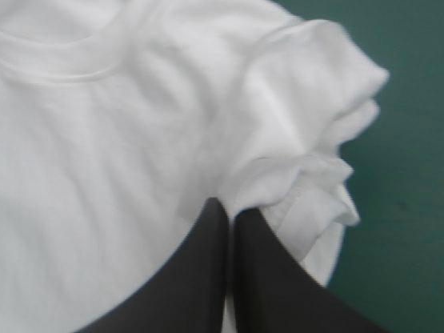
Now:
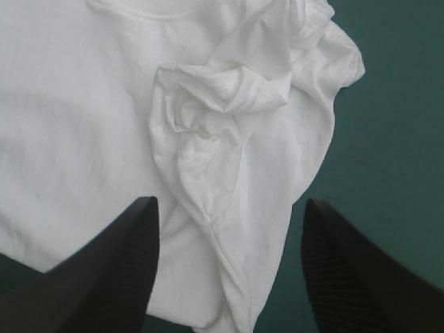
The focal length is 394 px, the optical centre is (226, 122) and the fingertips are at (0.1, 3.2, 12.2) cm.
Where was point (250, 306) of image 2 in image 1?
out of view
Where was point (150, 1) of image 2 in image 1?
[67, 59]
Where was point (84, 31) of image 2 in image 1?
[3, 110]
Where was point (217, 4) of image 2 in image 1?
[139, 50]
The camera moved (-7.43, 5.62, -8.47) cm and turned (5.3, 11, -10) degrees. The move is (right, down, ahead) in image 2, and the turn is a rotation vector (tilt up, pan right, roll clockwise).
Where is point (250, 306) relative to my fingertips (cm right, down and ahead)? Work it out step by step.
In image 1: out of view, so can't triangulate
Depth by eye ~ 28.8 cm
Right of the camera = (x - centre x) * depth / focal length = (250 - 226) * 28.8 / 394 = 1.8 cm
Down from the camera = (y - centre y) * depth / focal length = (306 - 122) * 28.8 / 394 = 13.4 cm
Offset = (right, down, depth) - fingertips = (1.8, 13.4, 28.8) - (0.1, 3.2, 12.2) = (1.7, 10.2, 16.6) cm
Would closing now pinch that exact spot? no
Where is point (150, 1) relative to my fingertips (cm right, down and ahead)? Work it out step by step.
In image 1: (67, 59)
Lens distortion: small
Without the rotation = (67, 59) rotated by (-5.3, -11, 10) degrees = (-14, 56)
Disparity in x = -14 - 150 = -164 px
Pixels from centre = -14 - 226 = -240 px
Depth = (focal length * move right - pixels from centre * move ahead) / disparity = (394 * (-7.43) - (-240) * (-8.47)) / (-164) = (-2927.42 - 2032.8) / (-164) = -4960.22 / (-164) = 30.2 cm
Right of the camera = (x - centre x) * depth / focal length = (150 - 226) * 30.2 / 394 = -5.8 cm
Down from the camera = (y - centre y) * depth / focal length = (1 - 122) * 30.2 / 394 = -9.3 cm
Offset = (right, down, depth) - fingertips = (-5.8, -9.3, 30.2) - (0.1, 3.2, 12.2) = (-5.9, -12.5, 18.0) cm
Would closing now pinch that exact spot? no
